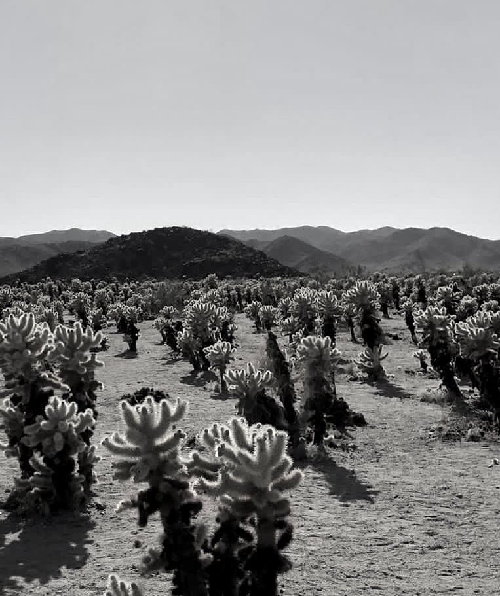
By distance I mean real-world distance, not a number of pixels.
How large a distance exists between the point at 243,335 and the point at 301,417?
25130 millimetres

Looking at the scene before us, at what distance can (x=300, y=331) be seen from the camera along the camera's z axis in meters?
30.8

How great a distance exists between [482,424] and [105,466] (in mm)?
11948

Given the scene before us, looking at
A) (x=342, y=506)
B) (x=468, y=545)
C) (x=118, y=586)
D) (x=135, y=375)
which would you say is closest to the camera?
(x=118, y=586)

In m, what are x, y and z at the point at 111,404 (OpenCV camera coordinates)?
(-5.49, 4.24, 21.12)

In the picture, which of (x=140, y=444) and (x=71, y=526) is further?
(x=71, y=526)

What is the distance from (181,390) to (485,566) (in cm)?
1660

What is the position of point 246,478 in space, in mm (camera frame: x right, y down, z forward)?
(-32, 1756, 5160)

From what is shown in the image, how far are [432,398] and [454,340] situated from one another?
247 cm

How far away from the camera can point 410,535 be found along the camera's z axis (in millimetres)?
10219

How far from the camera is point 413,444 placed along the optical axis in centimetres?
1606

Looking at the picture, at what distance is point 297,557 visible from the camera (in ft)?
30.9

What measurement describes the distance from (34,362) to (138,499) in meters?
6.97

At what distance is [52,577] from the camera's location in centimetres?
865

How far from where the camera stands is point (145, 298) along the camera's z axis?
59719mm

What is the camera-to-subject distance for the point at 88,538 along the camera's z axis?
10.2 metres

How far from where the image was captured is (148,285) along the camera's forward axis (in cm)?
7831

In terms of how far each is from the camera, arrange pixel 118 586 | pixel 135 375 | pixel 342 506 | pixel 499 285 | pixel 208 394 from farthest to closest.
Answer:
pixel 499 285
pixel 135 375
pixel 208 394
pixel 342 506
pixel 118 586

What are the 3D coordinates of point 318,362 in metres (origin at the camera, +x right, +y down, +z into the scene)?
(2.13, 1.99, 16.45)

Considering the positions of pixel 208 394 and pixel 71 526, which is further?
pixel 208 394

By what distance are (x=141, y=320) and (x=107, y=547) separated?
150 feet

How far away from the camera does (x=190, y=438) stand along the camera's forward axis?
16297 mm

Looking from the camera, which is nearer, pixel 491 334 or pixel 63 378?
pixel 63 378
